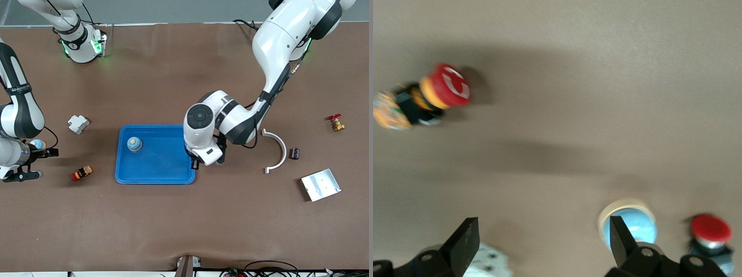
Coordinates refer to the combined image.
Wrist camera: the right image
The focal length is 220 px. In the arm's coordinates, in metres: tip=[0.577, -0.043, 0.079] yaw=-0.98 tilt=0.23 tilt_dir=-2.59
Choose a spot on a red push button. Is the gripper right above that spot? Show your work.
Red push button: pixel (709, 231)
Spot straight below the gripper: (548, 167)
Error right in the picture ≈ 0.181 m
Error up in the picture ≈ -0.073 m
Picture right, in the arm's axes = (cos(yaw), sin(yaw)) = (cos(-0.98), sin(-0.98)) = (0.557, -0.830)
Picture up, in the arm's axes = (-sin(yaw), cos(yaw)) = (0.830, 0.557)
Move = error right · picture right + error up · picture up = 0.181 · (0.557, -0.830) + (-0.073) · (0.830, 0.557) = (0.040, -0.191) m
Goal = tip + move = (0.577, -0.043) + (0.040, -0.191) = (0.617, -0.234) m
Distance to move = √(0.040² + (-0.191)²) = 0.195 m
Lined up (within 0.02 m)? 0.195 ≥ 0.02, so no
